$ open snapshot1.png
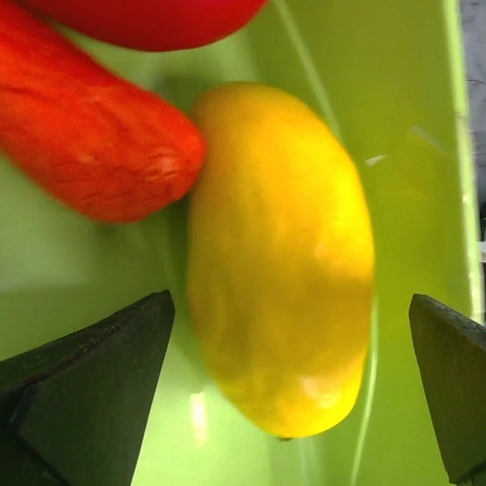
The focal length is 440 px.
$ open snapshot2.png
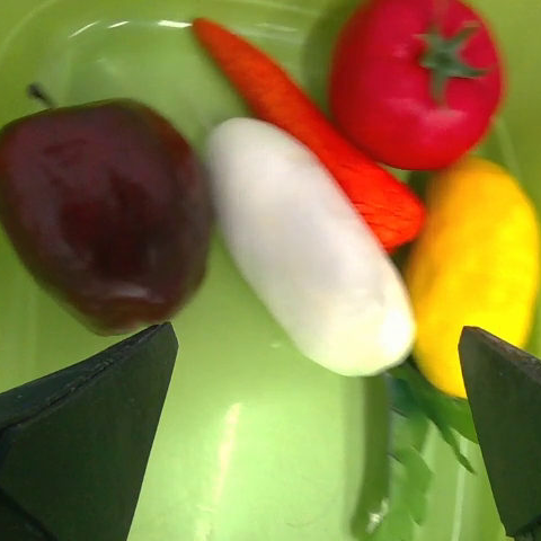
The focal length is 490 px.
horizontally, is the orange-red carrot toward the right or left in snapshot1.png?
left
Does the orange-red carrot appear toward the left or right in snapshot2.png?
right
